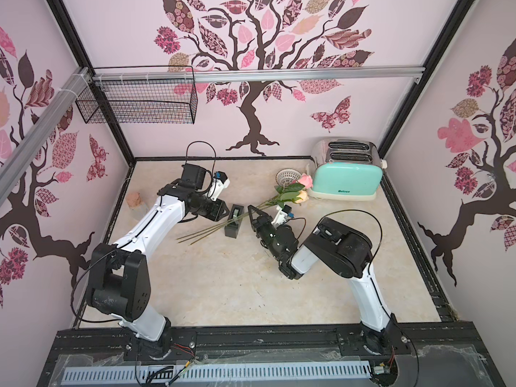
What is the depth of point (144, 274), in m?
0.47
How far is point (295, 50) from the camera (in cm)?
90.7
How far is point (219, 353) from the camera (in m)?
0.74
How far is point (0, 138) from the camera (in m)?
0.60
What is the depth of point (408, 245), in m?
0.96
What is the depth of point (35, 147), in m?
0.66
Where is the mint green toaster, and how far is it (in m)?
(345, 169), 0.975 m
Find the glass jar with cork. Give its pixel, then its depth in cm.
(135, 200), 94.8 cm
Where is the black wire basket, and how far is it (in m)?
(144, 95), 0.957 m
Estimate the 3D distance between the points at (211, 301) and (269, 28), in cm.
89.4
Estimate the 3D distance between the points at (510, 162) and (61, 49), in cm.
130.9
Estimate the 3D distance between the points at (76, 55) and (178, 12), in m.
0.37
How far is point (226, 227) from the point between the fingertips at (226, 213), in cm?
9.7
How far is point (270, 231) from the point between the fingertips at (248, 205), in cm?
12.7
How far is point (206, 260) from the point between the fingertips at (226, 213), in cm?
19.6
